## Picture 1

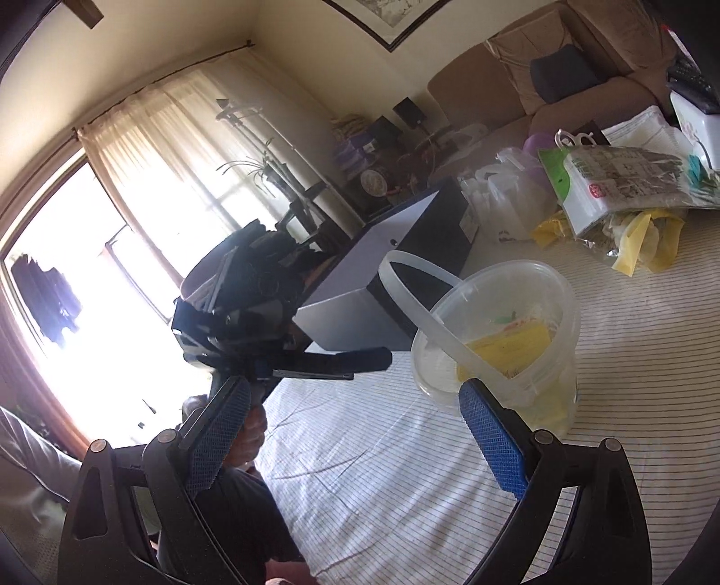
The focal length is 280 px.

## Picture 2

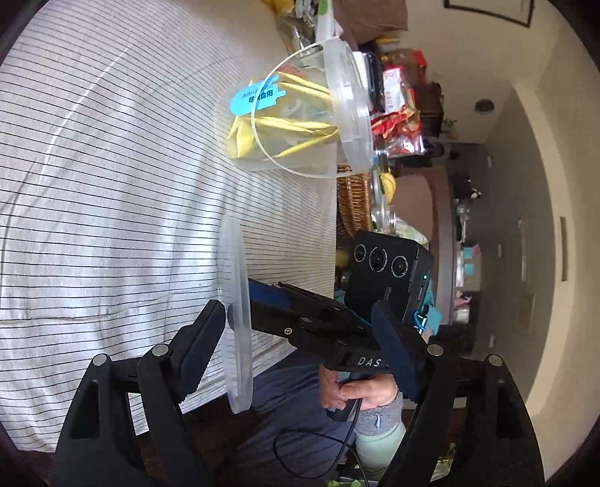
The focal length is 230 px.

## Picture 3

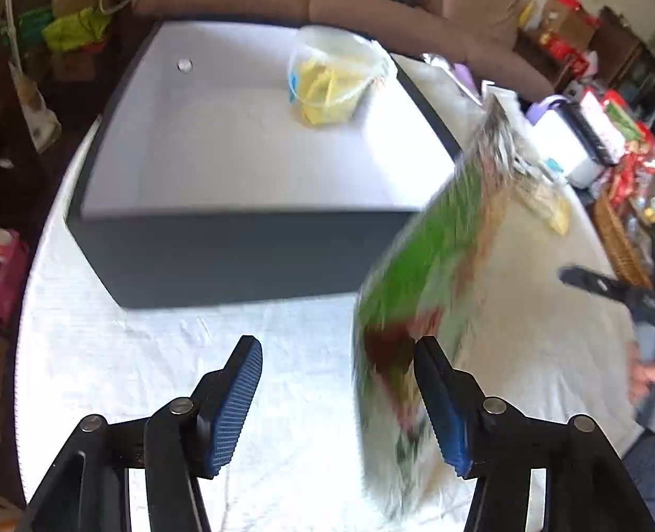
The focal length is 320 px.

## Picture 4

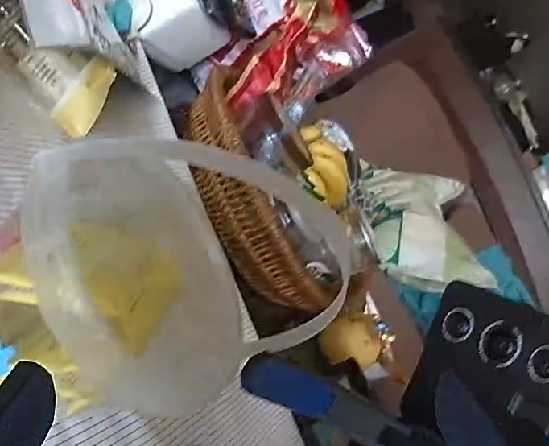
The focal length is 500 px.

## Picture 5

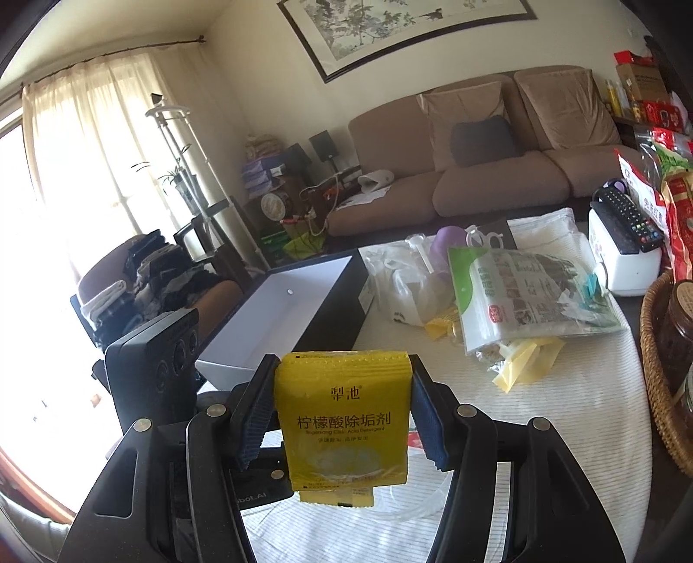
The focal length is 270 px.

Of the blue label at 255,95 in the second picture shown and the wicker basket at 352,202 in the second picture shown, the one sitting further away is the wicker basket.
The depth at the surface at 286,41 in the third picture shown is 1 ft.
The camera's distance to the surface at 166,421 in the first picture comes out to 8 ft.
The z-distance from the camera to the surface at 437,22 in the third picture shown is 3 ft.
